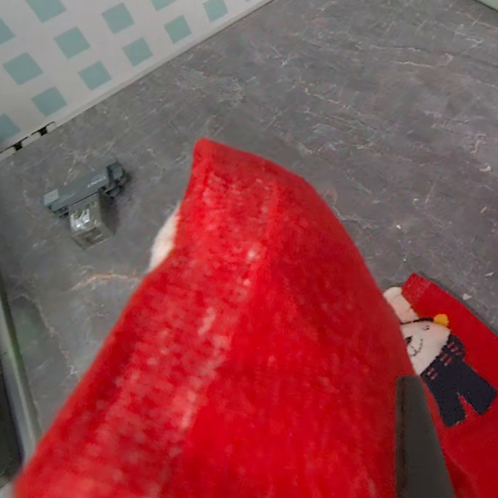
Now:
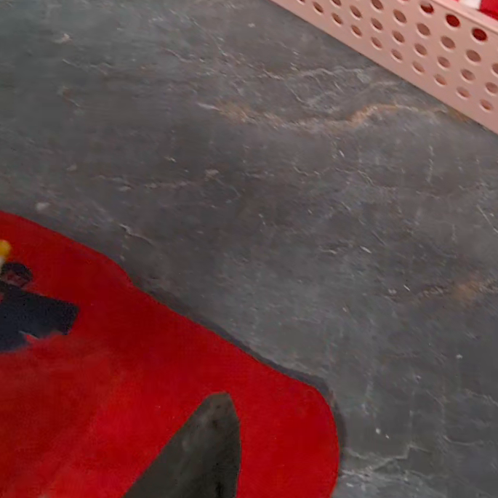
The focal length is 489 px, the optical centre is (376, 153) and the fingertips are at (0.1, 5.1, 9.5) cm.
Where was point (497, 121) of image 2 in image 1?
out of view
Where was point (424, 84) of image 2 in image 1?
out of view
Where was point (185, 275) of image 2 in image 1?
out of view
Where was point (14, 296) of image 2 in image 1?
[457, 363]
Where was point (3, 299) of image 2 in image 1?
[450, 363]
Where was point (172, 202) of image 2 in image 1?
out of view
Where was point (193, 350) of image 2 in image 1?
out of view
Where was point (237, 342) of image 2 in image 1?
out of view
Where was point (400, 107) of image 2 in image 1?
out of view
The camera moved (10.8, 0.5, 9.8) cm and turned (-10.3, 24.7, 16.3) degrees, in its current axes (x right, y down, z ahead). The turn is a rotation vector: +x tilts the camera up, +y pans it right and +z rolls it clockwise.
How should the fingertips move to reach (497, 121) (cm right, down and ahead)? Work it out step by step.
Match in image 1: out of view, so can't triangulate
Depth ≈ 28.4 cm
Right of the camera ≈ 7.1 cm
Down from the camera ≈ -1.7 cm
Offset = (right, down, depth) - fingertips = (7.1, -1.7, 28.4) - (0.1, 5.1, 9.5) = (7.0, -6.8, 18.9) cm
If I closed now, would that point be between the fingertips? no
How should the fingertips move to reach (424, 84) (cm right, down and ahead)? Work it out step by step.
Match in image 1: out of view, so can't triangulate
Depth ≈ 30.1 cm
Right of the camera ≈ 3.0 cm
Down from the camera ≈ -4.0 cm
Offset = (right, down, depth) - fingertips = (3.0, -4.0, 30.1) - (0.1, 5.1, 9.5) = (2.9, -9.1, 20.6) cm
If I closed now, would that point be between the fingertips? no
